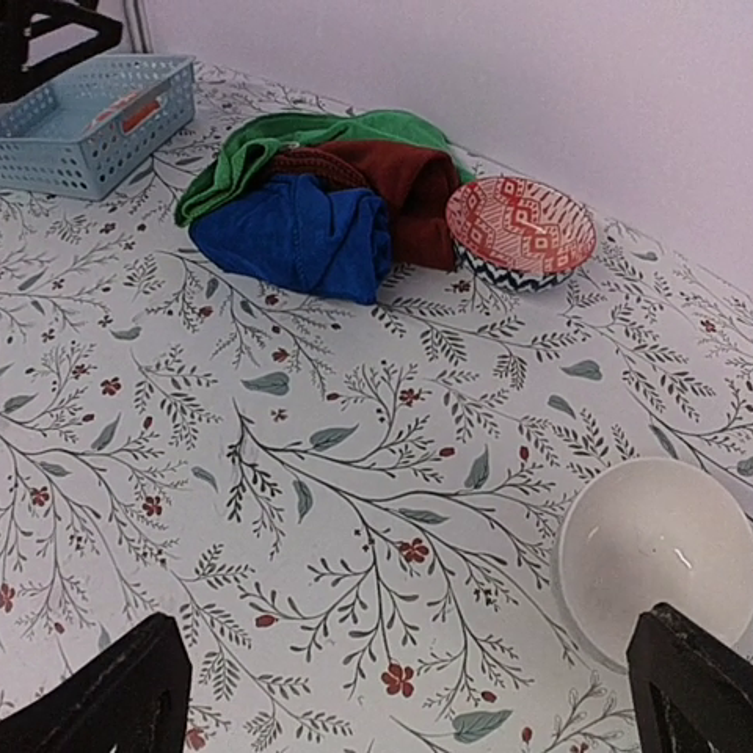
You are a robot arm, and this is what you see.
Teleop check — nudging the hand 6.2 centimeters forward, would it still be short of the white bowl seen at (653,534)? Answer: yes
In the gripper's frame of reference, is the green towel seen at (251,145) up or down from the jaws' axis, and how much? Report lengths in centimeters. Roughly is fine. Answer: 9 centimeters up
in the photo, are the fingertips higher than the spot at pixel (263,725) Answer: yes
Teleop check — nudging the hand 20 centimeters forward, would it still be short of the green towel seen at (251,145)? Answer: yes
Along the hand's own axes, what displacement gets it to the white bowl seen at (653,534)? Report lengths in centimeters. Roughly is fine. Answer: 15 centimeters right, 12 centimeters down and 15 centimeters forward
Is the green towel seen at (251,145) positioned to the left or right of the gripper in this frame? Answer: left
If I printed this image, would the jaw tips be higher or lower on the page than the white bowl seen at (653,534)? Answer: lower
